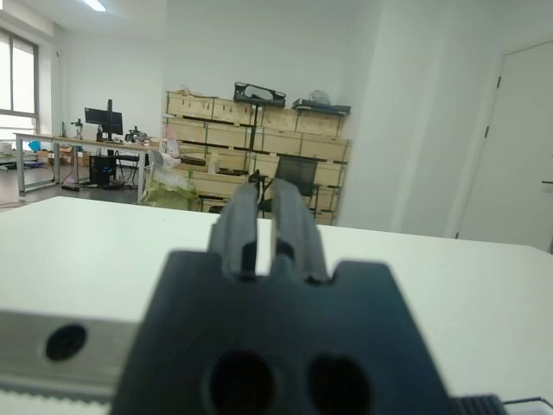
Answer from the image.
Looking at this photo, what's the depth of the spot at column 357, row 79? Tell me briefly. From the viewpoint of this photo, the spot at column 357, row 79 is 253.1 centimeters away.
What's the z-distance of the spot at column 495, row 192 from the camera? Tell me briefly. Along the camera's viewing axis, the spot at column 495, row 192 is 203.2 centimeters out.
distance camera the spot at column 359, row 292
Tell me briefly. The spot at column 359, row 292 lies at roughly 5.8 centimeters from the camera.
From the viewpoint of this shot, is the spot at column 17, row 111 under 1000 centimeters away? Yes
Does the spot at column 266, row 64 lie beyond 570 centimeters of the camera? No
